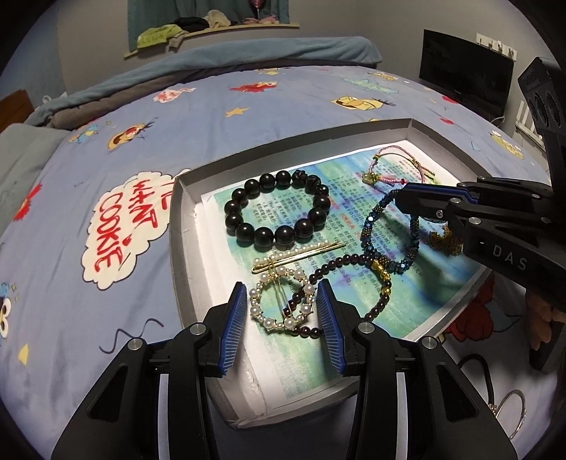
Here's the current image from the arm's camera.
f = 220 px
Estimate the true distance between pixel (206, 364) and pixel (199, 101).
=> 55.1 centimeters.
What depth would a depth sensor at the camera report for pixel (142, 177)?
=> 22.3 centimeters.
Measure pixel (142, 177) to pixel (324, 136), straight line.
=> 22.0 centimeters.
Which is closer to the camera if you compare pixel (177, 71) and pixel (206, 364)?
=> Pixel (206, 364).
distance camera pixel (324, 136)
=> 20.5 centimeters.
What's farther from the viewpoint: pixel (402, 251) or pixel (199, 101)?
=> Pixel (199, 101).
Find the depth of pixel (140, 78).
=> 56.9 centimeters.
